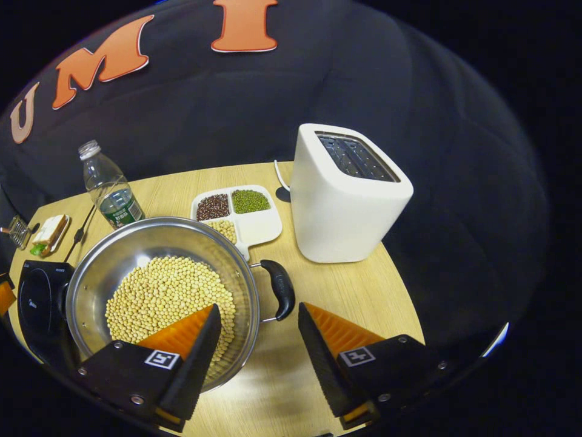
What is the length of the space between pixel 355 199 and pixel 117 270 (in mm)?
314

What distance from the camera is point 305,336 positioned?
0.367 feet

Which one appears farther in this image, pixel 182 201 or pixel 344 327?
pixel 182 201

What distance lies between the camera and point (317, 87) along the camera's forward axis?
38.2 cm

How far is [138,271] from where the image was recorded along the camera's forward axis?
0.197 m

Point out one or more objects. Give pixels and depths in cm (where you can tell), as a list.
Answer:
- pot (140, 249): 20.1 cm
- white toaster (347, 194): 17.9 cm
- water bottle (110, 194)

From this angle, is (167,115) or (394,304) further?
(167,115)

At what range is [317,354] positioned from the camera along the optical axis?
0.275 ft

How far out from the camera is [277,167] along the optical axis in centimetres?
48.1

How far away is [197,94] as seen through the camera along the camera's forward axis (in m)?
0.335

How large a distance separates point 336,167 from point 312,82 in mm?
367

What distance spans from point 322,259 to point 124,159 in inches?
24.64

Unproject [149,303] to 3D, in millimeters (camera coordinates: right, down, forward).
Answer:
(-170, 121, 171)

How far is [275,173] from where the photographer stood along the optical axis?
0.459 m

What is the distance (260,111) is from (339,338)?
50.6 centimetres

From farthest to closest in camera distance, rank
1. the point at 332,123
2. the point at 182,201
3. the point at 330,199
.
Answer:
1. the point at 332,123
2. the point at 182,201
3. the point at 330,199

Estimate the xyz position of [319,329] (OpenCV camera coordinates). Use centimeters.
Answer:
(2.1, 7.5, 9.9)

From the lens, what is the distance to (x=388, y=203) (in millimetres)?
186
